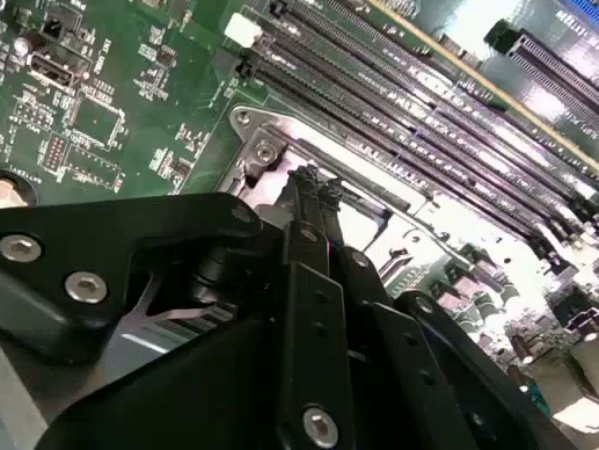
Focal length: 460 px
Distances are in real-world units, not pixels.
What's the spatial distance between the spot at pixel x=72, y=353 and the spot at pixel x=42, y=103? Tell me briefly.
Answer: Estimated: 12.6 centimeters.
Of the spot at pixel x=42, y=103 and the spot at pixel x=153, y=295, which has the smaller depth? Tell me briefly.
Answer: The spot at pixel x=153, y=295 is closest.
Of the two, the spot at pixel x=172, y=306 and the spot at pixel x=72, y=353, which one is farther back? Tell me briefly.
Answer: That's the spot at pixel x=172, y=306.
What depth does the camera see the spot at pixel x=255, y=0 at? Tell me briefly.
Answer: About 14.3 centimeters from the camera.
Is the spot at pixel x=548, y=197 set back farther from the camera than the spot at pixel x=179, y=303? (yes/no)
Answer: yes
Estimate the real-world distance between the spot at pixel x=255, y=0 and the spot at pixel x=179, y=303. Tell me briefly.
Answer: ~9.7 centimeters
